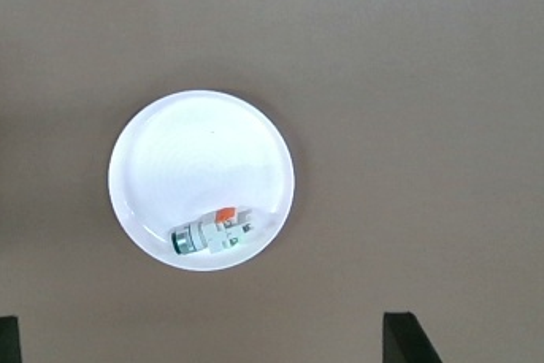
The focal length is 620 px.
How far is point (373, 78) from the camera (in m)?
0.608
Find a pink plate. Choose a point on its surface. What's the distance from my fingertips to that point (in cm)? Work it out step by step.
Where the fingertips would meet: at (202, 325), depth ≈ 16.4 cm
Pink plate: at (194, 143), depth ≈ 61.9 cm
Ahead = object depth − fingertip depth = 61.9 − 16.4 = 45.5 cm
Right of the fingertips ≈ -3.8 cm
Down from the fingertips ≈ -1.8 cm
Total distance = √(ahead² + right² + down²) = √(45.5² + (-3.8)² + (-1.8)²) = 45.7 cm
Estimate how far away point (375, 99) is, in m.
0.610
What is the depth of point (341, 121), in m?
0.615
